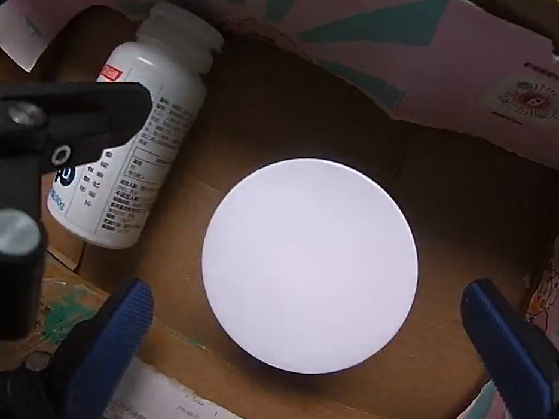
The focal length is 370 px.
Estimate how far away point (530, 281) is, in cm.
14.4
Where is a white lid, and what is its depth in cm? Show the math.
Location: (311, 272)
Edges: (232, 189), (386, 343)
Span in the image = √((386 − 232)² + (343 − 189)²) = 218 px
Physical span ≈ 6.7 cm
Distance from the camera = focal length × physical span / span in the image = 370 × 6.7 / 218 = 11.4 cm
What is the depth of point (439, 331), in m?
0.149
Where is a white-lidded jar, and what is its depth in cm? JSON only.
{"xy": [101, 199], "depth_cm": 13.6}
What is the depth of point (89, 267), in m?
0.175
